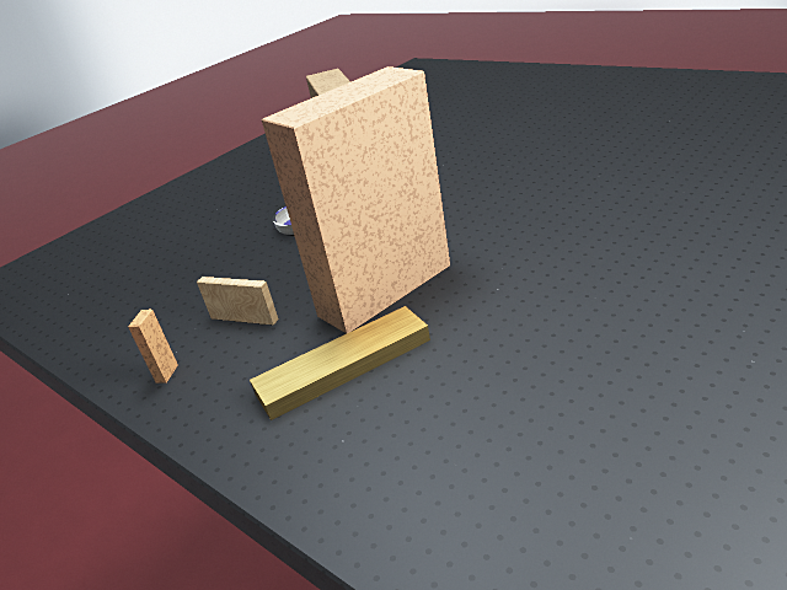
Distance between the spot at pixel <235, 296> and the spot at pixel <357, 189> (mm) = 146
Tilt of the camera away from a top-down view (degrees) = 56
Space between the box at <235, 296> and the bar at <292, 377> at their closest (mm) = 71
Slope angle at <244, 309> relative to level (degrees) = 90
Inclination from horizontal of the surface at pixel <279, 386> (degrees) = 0
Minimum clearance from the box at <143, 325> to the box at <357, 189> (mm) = 118
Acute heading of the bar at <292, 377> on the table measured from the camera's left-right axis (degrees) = 30
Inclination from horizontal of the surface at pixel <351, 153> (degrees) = 90
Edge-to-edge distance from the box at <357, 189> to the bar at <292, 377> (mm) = 17
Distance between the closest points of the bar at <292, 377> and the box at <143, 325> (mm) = 79
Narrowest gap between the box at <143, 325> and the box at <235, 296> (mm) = 61
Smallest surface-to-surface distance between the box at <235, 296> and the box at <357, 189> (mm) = 35
